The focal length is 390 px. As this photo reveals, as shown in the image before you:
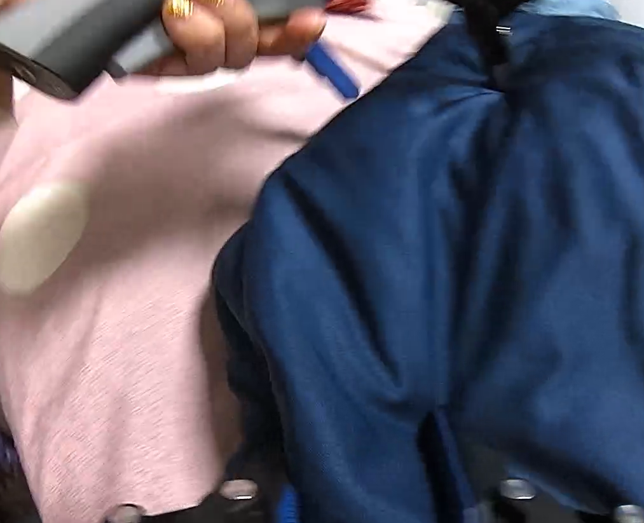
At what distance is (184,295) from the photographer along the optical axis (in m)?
0.16

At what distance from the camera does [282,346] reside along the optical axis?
93mm

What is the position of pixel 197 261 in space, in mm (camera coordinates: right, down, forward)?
(-57, -1, 175)

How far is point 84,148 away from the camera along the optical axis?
0.674 feet

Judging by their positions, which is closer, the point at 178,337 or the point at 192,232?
the point at 178,337

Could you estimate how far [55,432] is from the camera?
0.12m

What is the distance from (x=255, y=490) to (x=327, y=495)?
0.02 m

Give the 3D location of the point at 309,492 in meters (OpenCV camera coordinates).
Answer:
(-0.004, 0.053, 0.080)

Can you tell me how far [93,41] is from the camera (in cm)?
9.2

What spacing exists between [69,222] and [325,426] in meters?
0.17

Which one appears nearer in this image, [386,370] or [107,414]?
[386,370]

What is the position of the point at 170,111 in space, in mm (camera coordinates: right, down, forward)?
(-104, -104, 240)

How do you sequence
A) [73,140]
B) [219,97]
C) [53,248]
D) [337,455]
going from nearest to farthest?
[337,455], [53,248], [73,140], [219,97]

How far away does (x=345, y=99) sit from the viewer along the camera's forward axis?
0.21m

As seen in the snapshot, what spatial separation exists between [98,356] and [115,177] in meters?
0.10

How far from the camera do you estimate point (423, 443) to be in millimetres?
91

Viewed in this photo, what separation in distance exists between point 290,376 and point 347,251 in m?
0.04

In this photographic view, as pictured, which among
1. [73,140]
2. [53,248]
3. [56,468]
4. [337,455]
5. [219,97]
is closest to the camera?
[337,455]

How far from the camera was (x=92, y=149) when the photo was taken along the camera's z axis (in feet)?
0.68

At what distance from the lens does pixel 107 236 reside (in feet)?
0.57

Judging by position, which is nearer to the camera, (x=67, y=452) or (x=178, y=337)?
(x=67, y=452)

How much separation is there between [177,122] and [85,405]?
0.591ft

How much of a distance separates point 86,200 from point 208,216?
0.07 meters
